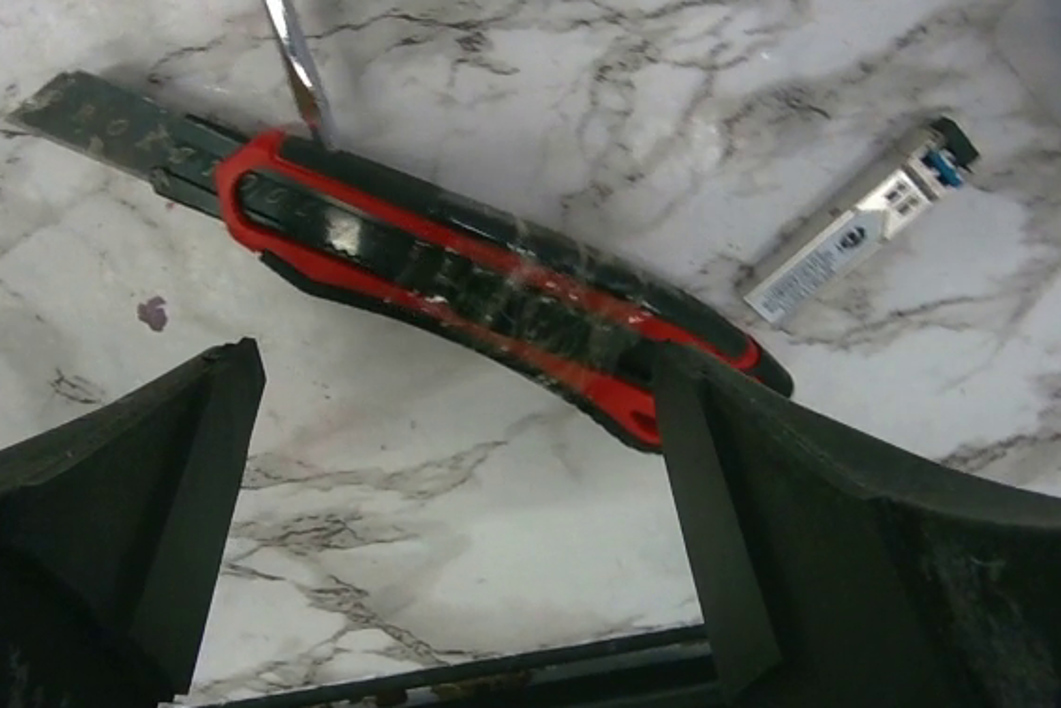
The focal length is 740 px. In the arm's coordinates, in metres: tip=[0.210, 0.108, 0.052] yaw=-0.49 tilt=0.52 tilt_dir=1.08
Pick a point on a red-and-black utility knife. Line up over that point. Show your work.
Red-and-black utility knife: pixel (359, 233)
Going straight down, the gripper lands at: (454, 336)
Error right in the picture ≈ -0.019 m
Error up in the picture ≈ 0.024 m
Picture right, in the arm's axes = (cos(yaw), sin(yaw)) = (cos(-0.49), sin(-0.49)) = (0.882, -0.471)
Picture up, in the arm's axes = (-sin(yaw), cos(yaw)) = (0.471, 0.882)
Move = error right × picture right + error up × picture up = -0.019 × (0.882, -0.471) + 0.024 × (0.471, 0.882) = (-0.005, 0.030) m
Goal = tip + move = (0.210, 0.108) + (-0.005, 0.030) = (0.205, 0.138) m
Length of the move = √((-0.005)² + 0.030²) = 0.030 m
Already lined up (within 0.02 m)? 0.030 ≥ 0.02, so no
